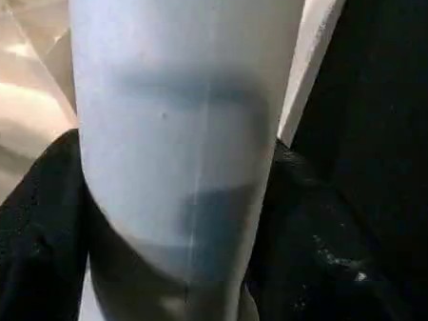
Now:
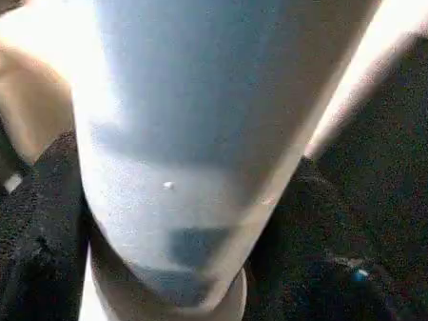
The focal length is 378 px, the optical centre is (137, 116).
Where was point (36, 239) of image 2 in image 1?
on the gripper
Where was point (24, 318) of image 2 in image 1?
on the gripper
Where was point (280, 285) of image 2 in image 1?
on the gripper
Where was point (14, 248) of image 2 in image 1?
on the gripper
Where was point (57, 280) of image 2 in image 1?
on the gripper
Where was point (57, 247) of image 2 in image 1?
on the gripper
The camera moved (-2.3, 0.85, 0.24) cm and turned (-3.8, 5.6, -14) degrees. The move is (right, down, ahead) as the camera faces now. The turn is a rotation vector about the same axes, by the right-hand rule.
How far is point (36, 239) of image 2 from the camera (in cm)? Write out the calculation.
In image 1: it moves with the camera, so can't triangulate
Depth by eye ≈ 6.8 cm
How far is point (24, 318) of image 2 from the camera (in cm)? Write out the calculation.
In image 1: it moves with the camera, so can't triangulate
Depth by eye ≈ 6.0 cm
